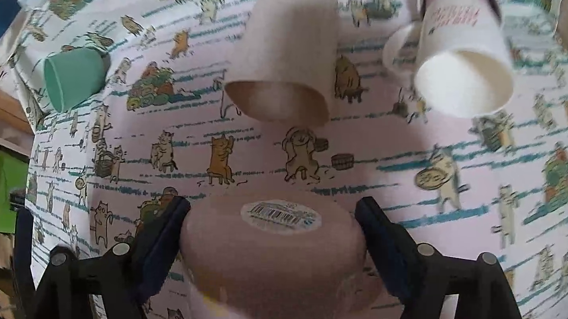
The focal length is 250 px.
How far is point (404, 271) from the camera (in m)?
0.06
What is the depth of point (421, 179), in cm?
15.5
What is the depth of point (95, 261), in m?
0.06
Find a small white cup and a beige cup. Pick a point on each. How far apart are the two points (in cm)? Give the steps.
Small white cup: pixel (463, 43), depth ≈ 10.4 cm
Beige cup: pixel (289, 55), depth ≈ 13.9 cm
Gap across the image ≈ 10.1 cm
Depth gap = 13.9 - 10.4 = 3.5 cm
Distance = √(gap across the image² + depth gap²) = √(10.1² + 3.5²) = 10.7 cm
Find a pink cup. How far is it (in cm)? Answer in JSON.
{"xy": [274, 247], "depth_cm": 7.7}
